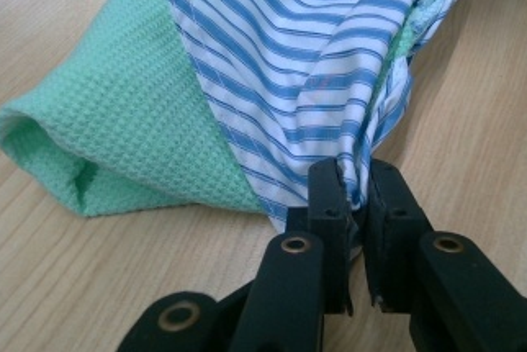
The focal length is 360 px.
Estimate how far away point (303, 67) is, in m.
0.125
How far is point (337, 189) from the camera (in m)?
0.084
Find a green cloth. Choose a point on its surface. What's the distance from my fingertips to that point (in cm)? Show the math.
Where the fingertips would meet: at (343, 192), depth ≈ 11.4 cm
Green cloth: at (120, 126), depth ≈ 9.2 cm
Forward = object depth - fingertip depth = 9.2 - 11.4 = -2.2 cm
Right of the fingertips ≈ -5.9 cm
Down from the fingertips ≈ -1.8 cm
Distance = √(forward² + right² + down²) = √((-2.2)² + (-5.9)² + (-1.8)²) = 6.5 cm
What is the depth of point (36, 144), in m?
0.097
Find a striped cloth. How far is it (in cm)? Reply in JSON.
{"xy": [310, 77], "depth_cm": 11.7}
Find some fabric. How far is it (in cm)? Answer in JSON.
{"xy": [357, 187], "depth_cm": 9.5}
